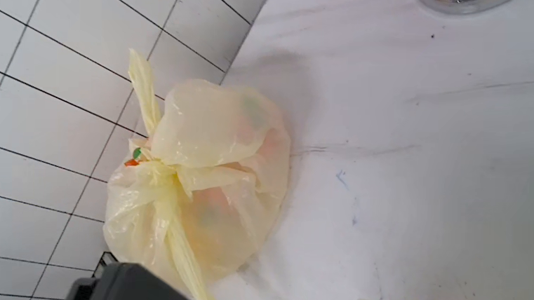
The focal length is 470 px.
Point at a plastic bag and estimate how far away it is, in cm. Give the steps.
Position in the image: (196, 190)
Edge pixels: (120, 166), (276, 215)
Size in pixels = √((276 - 120)² + (215 - 166)²) = 164 px
Real size ≈ 19.5 cm
Distance = focal length · real size / size in pixels = 470 · 19.5 / 164 = 55.9 cm
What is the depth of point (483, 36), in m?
0.46
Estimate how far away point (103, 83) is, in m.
0.64
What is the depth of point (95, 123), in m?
0.66
